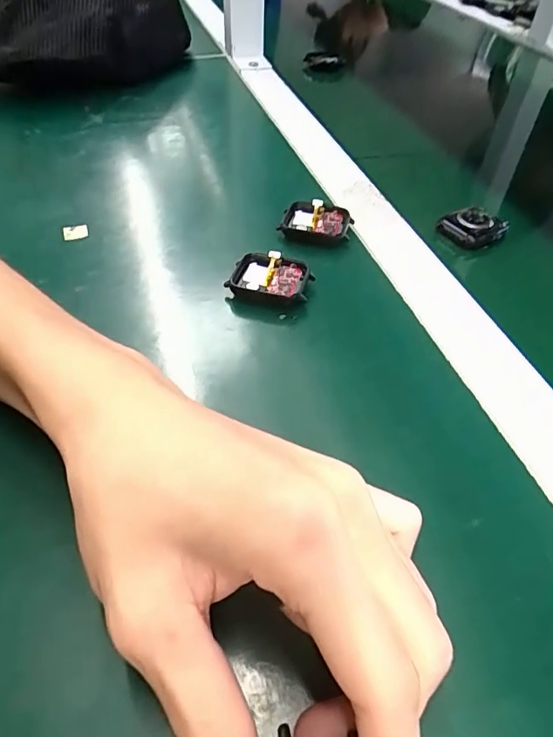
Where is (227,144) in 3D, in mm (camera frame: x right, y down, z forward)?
(-48, -220, 479)

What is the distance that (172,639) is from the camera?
0.13 m

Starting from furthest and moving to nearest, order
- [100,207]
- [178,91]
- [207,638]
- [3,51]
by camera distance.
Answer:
1. [178,91]
2. [3,51]
3. [100,207]
4. [207,638]

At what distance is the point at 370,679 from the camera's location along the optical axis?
0.12m

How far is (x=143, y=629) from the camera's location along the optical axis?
0.430 feet

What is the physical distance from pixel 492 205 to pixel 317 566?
862mm

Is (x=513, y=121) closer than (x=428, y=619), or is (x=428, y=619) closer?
(x=428, y=619)

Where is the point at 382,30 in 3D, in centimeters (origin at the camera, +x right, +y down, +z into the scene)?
(38.5, -123.2, 177.9)

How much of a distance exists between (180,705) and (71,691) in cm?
5.3

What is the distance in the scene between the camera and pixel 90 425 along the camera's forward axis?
0.539 feet

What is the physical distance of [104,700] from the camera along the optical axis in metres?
0.15

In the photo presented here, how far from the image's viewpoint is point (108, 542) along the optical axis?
0.14m

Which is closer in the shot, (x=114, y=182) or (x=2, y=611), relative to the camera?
(x=2, y=611)

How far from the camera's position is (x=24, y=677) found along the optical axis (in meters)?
0.16

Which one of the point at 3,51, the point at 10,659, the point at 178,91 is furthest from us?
the point at 178,91

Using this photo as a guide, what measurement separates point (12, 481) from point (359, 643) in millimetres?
154

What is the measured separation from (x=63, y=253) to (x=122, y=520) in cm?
23.7

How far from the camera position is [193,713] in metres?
0.12

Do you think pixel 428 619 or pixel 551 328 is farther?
pixel 551 328

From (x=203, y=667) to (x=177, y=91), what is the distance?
21.41 inches

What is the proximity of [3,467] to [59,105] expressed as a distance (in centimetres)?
41.6

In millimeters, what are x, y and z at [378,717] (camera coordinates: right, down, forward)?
(25, 87, 121)

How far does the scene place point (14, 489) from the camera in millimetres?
200
